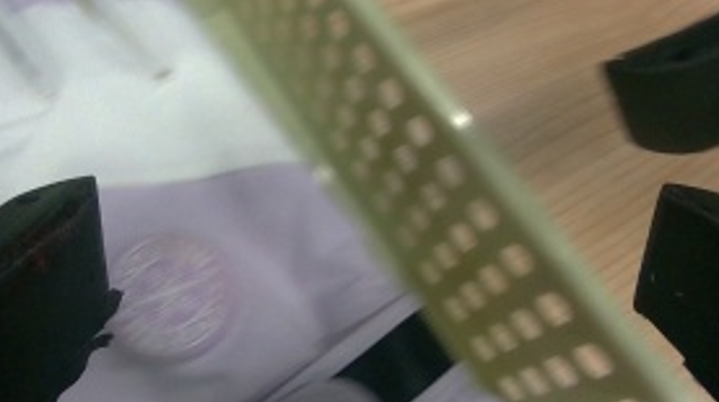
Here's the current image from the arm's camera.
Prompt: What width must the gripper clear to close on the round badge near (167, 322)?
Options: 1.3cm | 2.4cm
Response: 2.4cm

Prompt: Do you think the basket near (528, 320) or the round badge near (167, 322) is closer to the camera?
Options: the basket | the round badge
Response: the round badge

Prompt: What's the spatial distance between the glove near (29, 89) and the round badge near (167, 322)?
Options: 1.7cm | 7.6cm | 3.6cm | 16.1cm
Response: 7.6cm

